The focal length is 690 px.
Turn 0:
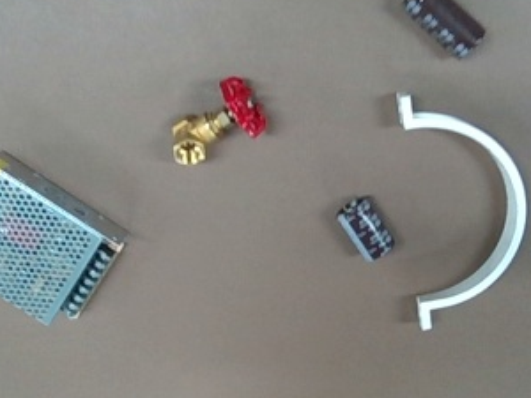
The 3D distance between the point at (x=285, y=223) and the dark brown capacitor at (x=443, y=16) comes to 21 centimeters.
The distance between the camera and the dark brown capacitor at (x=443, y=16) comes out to 52 centimeters.
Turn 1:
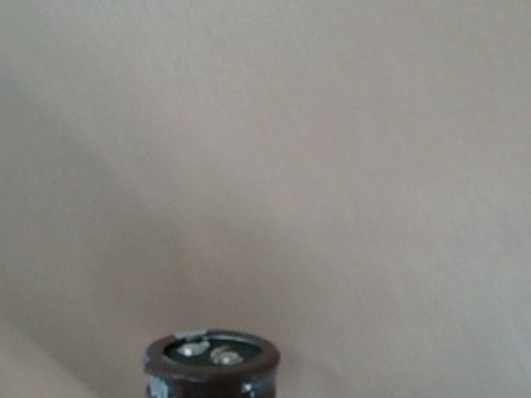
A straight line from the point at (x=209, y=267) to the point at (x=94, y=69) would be 6 centimeters long.
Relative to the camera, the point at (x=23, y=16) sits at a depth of 18 centimeters.
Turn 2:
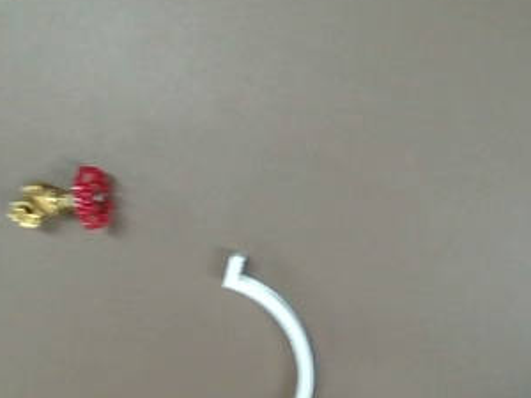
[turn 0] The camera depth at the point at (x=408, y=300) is 60 centimeters.
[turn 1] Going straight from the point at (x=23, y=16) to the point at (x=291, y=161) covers 8 centimeters.
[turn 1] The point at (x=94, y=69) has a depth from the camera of 19 centimeters.
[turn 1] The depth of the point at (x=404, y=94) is 18 centimeters.
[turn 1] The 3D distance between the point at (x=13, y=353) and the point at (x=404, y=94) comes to 13 centimeters.
